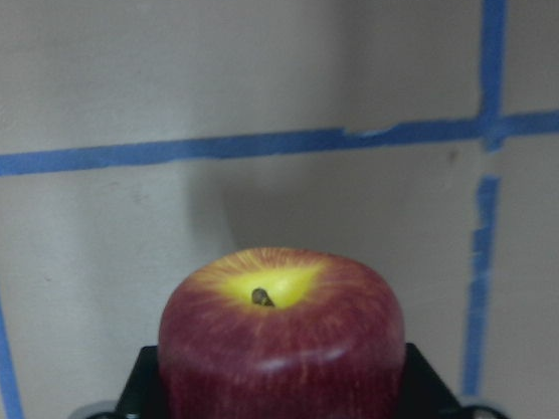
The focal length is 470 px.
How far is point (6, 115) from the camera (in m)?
0.211
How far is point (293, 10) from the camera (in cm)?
19.6
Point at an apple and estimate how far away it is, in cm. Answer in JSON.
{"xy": [283, 339], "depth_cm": 12.3}
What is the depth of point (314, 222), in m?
0.220
